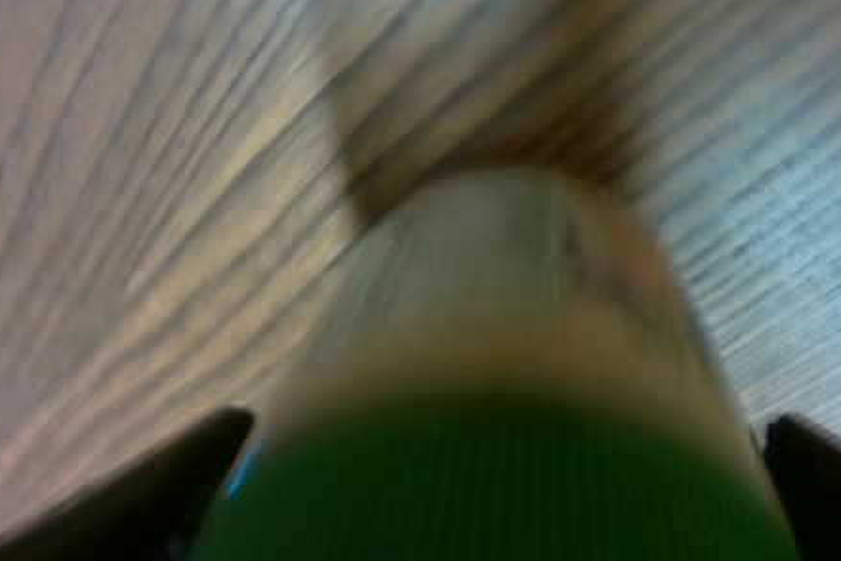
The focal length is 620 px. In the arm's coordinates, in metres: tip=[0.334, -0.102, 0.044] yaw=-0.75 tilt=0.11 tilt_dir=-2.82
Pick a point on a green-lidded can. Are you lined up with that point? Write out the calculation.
Green-lidded can: at (502, 424)
Where the gripper would land: (527, 263)
Offset right in the image ≈ 0.001 m
Offset up in the image ≈ 0.030 m (measured parallel to the ground, though from here the point appears below the landing spot)
Image right, in the arm's axes = (cos(yaw), sin(yaw)) = (cos(-0.75), sin(-0.75)) = (0.732, -0.682)
Image up, in the arm's axes = (-sin(yaw), cos(yaw)) = (0.682, 0.732)
Move = offset right * image right + offset up * image up = 0.001 * (0.732, -0.682) + 0.030 * (0.682, 0.732) = (0.021, 0.021) m
New position = tip + move = (0.334, -0.102) + (0.021, 0.021) = (0.355, -0.081) m
Length of the move = sqrt(0.021^2 + 0.021^2) = 0.030 m
Lined up (within 0.02 m)? 0.030 >= 0.02, so no
